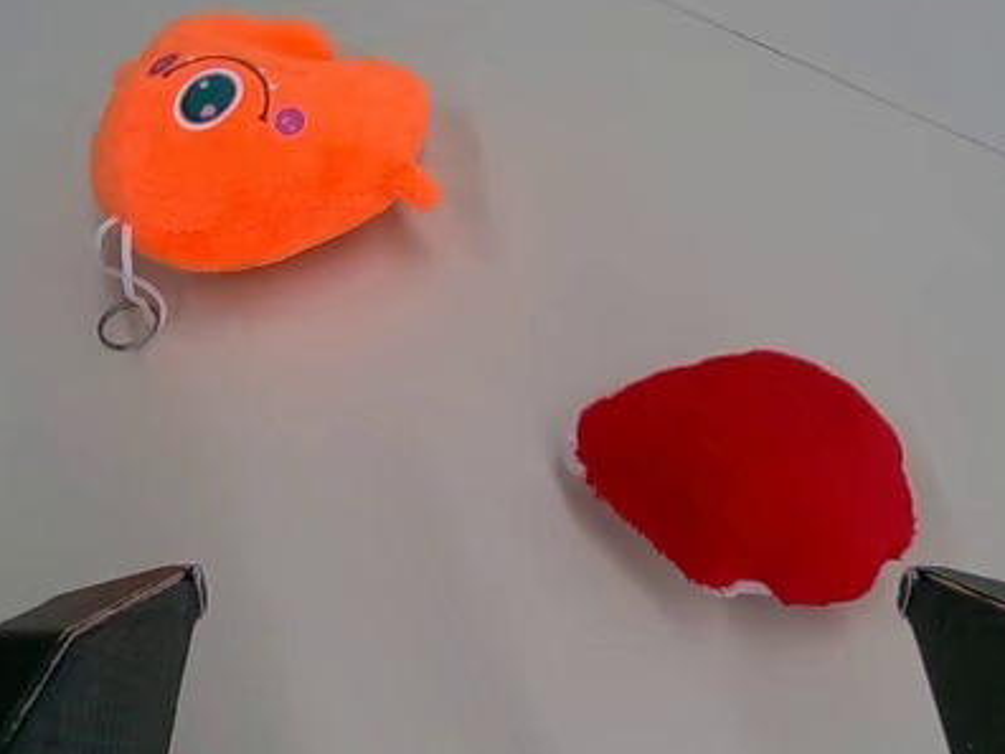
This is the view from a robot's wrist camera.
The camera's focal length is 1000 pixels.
> If the image is cropped to the columns between its left edge and the fish's center, is the red toy's center inside the crop?
no
> If the arm must approach the fish from the side without crossing over the red toy in the image, should it come from the left or right?
left
> A scanner reads this picture one horizontal line at a time, beginning with the bottom line. Which of the red toy or the fish does it reach first?
the red toy
